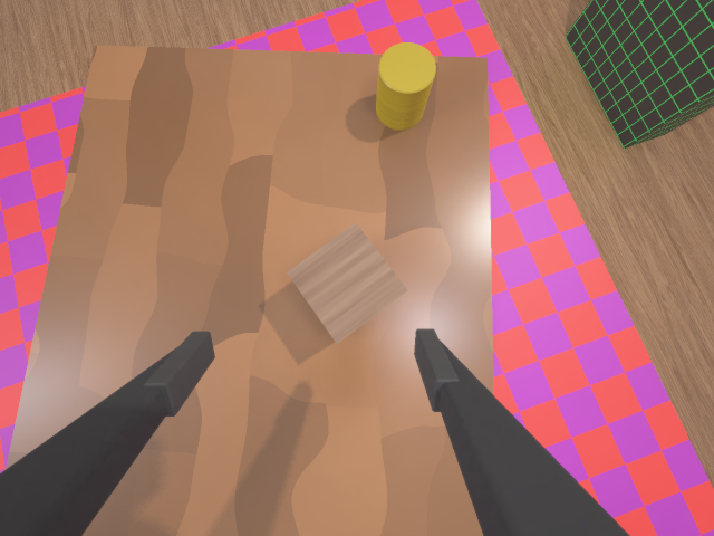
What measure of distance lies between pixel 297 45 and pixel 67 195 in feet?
0.693

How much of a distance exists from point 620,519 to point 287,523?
20.9 cm

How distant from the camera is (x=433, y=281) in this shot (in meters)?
0.210

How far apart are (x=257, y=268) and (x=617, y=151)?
151.3 centimetres

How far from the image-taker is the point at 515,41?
124.5 cm

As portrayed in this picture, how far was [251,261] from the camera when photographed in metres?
0.214

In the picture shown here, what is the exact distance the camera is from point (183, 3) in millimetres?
1296

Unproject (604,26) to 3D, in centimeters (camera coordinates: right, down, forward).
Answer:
(89.7, -87.6, 108.5)

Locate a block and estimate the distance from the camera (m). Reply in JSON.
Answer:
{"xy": [346, 283], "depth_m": 0.163}

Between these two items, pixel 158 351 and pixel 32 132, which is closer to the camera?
pixel 158 351

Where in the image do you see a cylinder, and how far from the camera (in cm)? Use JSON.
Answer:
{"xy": [404, 85], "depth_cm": 19.0}

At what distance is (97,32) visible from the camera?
4.197 ft

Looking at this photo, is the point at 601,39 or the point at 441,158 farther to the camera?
the point at 601,39

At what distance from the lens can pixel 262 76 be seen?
23.7 centimetres

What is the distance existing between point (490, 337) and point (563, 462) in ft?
0.293

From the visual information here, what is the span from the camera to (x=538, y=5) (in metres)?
1.271

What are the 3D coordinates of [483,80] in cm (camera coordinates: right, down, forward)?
(9.9, -14.6, 23.3)

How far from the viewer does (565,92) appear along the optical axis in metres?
1.206
